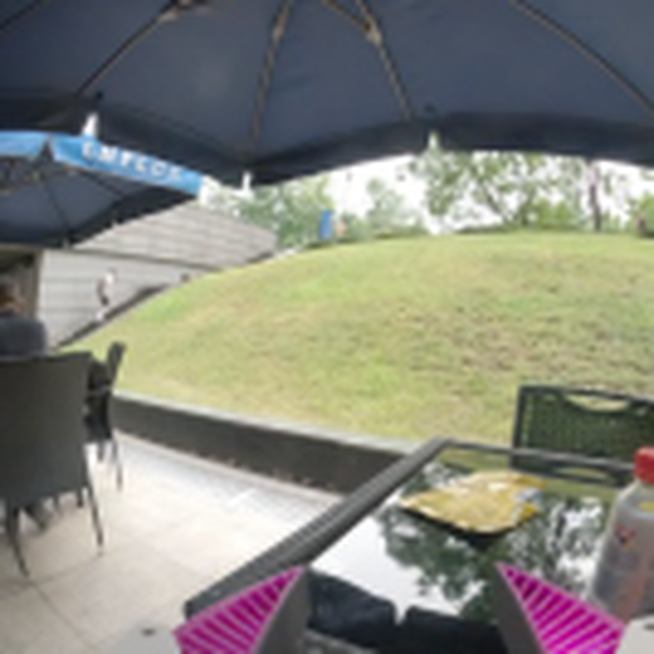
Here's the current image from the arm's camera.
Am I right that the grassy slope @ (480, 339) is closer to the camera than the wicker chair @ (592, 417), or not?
no
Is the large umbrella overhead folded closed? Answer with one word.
No
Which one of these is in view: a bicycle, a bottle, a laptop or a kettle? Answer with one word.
Bottle
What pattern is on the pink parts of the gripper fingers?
The pink parts have a pattern of parallel stripes.
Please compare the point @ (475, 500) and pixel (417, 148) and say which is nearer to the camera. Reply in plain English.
For the point @ (475, 500) versus pixel (417, 148), closer to the camera is the point @ (475, 500).
